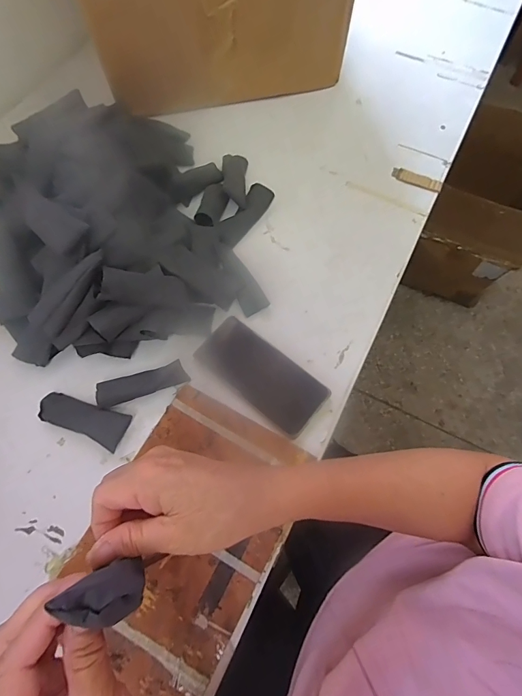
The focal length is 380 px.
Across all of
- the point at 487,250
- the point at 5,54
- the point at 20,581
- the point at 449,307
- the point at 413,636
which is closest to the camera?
the point at 413,636

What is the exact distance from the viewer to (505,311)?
141.5cm

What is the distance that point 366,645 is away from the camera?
0.31 meters

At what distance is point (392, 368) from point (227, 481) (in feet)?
3.87

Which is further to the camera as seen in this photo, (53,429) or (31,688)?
(53,429)

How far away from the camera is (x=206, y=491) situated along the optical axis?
22.8 cm

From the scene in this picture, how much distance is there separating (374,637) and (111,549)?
229 mm

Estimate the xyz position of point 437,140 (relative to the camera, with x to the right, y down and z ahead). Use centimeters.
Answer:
(29.7, -34.8, 63.8)

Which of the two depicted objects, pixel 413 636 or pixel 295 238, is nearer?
pixel 413 636

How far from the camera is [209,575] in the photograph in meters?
0.39

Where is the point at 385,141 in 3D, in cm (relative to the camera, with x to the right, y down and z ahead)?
(20.9, -34.8, 63.9)

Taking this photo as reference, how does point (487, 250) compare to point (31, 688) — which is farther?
point (487, 250)

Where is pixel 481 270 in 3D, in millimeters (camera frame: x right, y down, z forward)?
(696, -246, 1199)

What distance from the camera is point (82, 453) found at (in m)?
0.44

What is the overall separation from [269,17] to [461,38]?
439 millimetres

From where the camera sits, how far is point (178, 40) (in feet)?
1.79

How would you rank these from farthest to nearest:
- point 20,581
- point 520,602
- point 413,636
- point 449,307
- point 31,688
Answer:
point 449,307 → point 20,581 → point 413,636 → point 520,602 → point 31,688

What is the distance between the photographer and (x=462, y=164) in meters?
1.28

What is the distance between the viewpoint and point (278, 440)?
43.7 centimetres

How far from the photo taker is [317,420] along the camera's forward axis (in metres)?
0.45

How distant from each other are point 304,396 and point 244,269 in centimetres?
18.9

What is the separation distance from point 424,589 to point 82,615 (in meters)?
0.25

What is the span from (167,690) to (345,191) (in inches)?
25.56
